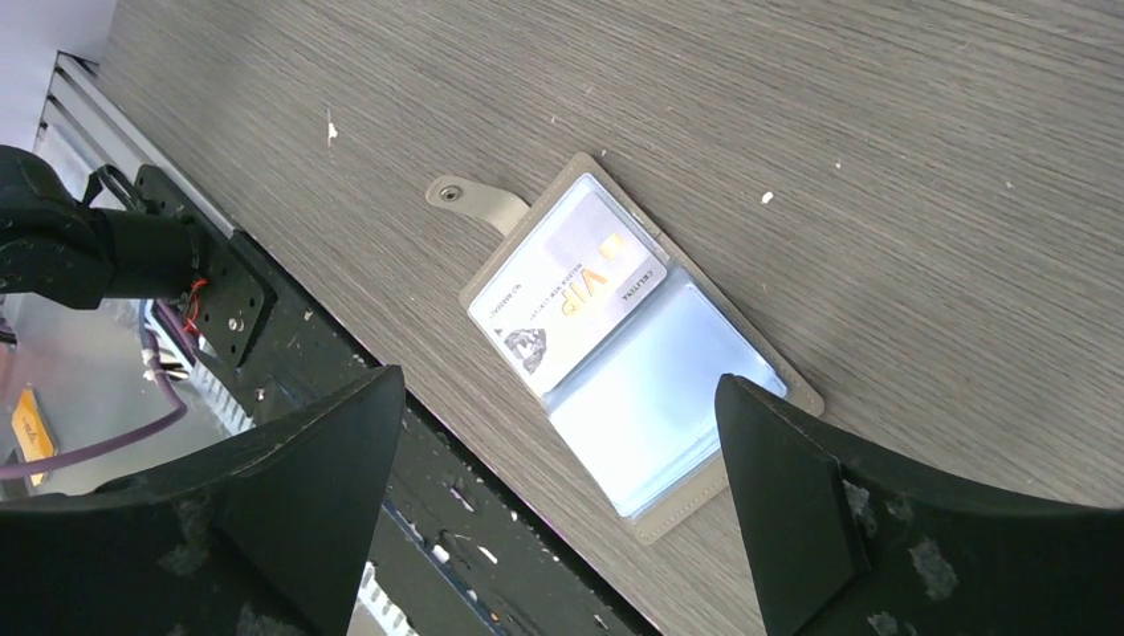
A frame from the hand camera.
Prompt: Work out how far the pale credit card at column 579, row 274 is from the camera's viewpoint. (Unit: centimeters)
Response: I'd estimate 27.0 centimeters.

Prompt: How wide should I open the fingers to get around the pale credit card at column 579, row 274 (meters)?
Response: It measures about 0.062 meters.

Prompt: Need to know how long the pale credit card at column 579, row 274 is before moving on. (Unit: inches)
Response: It's 3.5 inches long.

